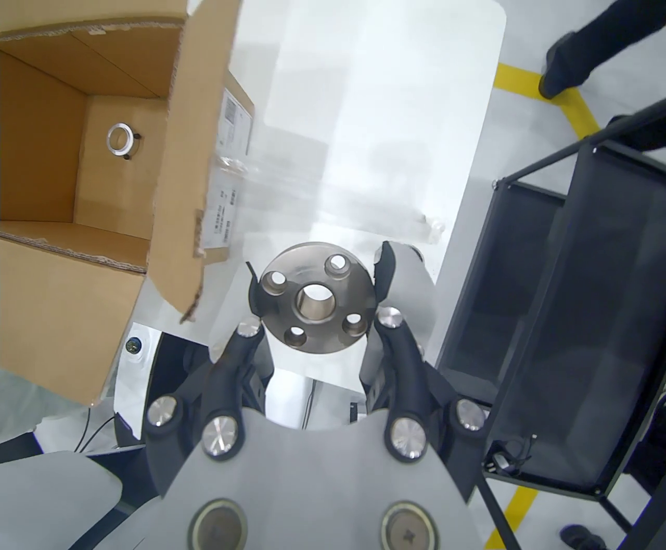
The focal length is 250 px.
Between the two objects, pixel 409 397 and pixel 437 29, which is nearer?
pixel 409 397

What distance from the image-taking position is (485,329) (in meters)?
0.882

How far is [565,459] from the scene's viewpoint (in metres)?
0.528

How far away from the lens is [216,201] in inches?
12.88

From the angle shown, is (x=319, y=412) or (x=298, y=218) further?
(x=319, y=412)

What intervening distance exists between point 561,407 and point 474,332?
1.216 feet

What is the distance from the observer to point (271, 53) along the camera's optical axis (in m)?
0.347

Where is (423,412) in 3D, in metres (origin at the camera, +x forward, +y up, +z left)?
(0.063, -0.039, -0.026)

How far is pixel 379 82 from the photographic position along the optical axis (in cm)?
33.2

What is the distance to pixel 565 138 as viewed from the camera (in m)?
0.845

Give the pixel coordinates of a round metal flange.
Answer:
(317,297)

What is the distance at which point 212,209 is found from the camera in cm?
32.2

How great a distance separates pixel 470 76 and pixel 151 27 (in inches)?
14.75

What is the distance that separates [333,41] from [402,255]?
38.7 cm

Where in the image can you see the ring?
(120,139)

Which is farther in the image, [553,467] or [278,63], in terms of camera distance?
[553,467]

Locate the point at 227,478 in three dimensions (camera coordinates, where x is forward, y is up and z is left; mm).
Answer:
(50, -46, 21)

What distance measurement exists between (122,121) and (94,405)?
1.351 feet

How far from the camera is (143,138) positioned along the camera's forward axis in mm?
374
